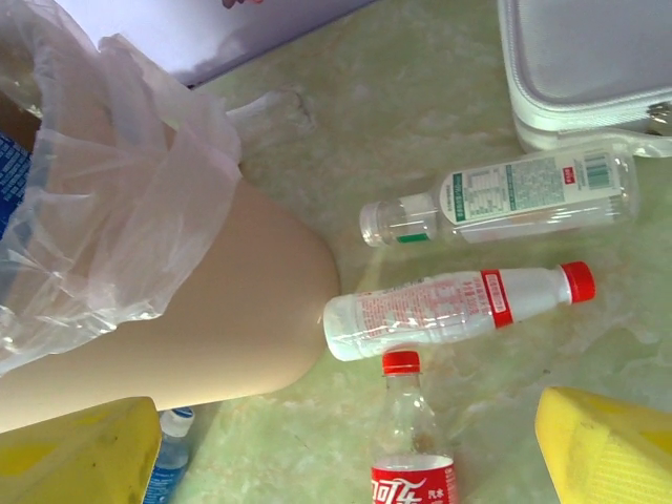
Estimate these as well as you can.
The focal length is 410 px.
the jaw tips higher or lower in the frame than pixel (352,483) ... higher
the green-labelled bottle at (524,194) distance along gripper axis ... 8.3 inches
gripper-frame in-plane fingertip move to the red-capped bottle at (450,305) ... right 3.2 inches, down 3.6 inches
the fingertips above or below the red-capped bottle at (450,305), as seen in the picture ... below
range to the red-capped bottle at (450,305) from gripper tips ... 8.9 inches
